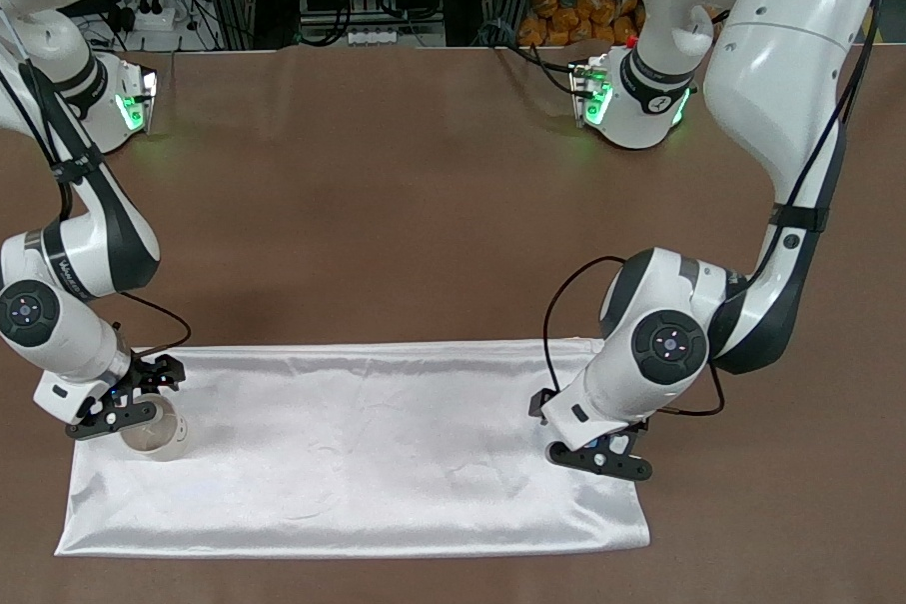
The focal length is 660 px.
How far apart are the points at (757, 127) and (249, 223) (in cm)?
82.8
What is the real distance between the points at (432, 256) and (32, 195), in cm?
76.4
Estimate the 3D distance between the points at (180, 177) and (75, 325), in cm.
63.9
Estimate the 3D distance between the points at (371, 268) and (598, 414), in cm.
56.2
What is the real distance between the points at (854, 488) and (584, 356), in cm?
45.5
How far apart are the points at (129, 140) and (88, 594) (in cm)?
83.1
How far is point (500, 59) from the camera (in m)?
1.332
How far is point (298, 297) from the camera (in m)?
1.161
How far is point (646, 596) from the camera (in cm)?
98.0
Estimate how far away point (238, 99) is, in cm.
131.3
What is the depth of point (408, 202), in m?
1.220
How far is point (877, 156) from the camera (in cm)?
124.6
